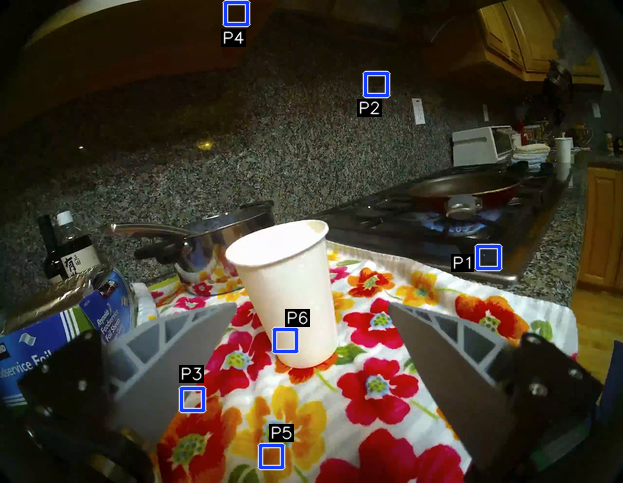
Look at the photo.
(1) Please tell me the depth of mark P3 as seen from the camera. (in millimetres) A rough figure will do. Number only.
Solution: 176
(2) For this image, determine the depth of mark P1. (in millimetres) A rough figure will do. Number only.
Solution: 275
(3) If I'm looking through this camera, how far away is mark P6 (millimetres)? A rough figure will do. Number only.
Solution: 179
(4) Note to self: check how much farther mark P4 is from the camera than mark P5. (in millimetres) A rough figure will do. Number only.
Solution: 236
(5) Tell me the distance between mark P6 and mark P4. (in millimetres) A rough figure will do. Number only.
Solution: 544
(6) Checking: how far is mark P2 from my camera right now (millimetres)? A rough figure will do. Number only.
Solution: 811
